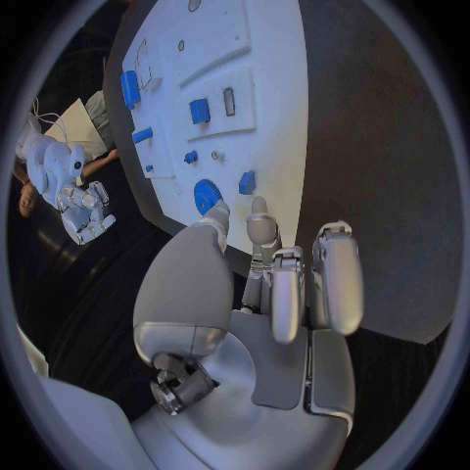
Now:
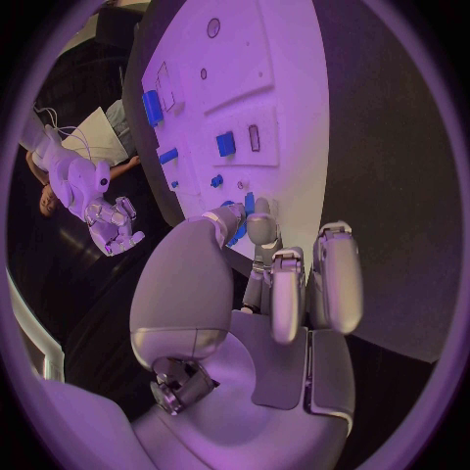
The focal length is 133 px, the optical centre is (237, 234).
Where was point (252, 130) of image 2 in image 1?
[227, 94]
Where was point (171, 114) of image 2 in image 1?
[148, 92]
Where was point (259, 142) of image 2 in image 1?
[235, 105]
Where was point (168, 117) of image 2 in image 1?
[145, 97]
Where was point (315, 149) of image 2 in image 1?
[294, 108]
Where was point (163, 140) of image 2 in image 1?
[138, 122]
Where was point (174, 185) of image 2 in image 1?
[149, 169]
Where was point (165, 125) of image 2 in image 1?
[142, 106]
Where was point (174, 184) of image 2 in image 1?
[149, 168]
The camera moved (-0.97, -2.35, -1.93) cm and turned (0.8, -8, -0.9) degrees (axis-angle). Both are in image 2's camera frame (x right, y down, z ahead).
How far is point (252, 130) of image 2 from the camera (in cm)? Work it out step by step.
In image 1: (227, 94)
Lens distortion: too large to triangulate
Depth by eye ~ 13.1 cm
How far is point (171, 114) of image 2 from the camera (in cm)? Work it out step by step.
In image 1: (148, 92)
Lens distortion: too large to triangulate
Depth by eye ~ 20.8 cm
